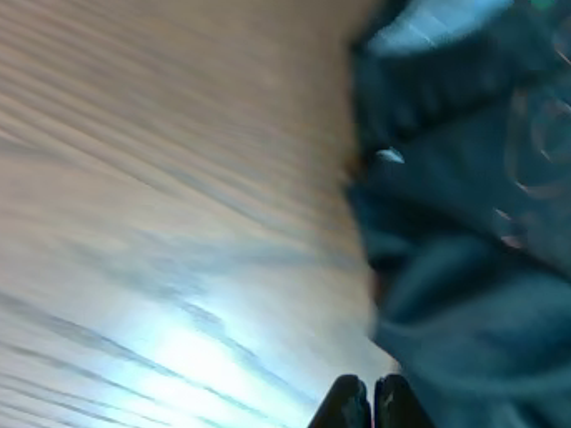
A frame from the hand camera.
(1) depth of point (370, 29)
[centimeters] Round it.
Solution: about 26 centimeters
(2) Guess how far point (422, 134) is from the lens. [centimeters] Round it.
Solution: about 25 centimeters
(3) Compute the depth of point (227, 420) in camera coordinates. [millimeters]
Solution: about 258 millimeters
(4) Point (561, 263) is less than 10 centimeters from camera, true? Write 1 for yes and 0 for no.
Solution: 0
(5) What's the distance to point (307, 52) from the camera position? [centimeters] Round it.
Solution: about 26 centimeters
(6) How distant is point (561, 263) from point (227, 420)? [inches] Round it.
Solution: about 7 inches
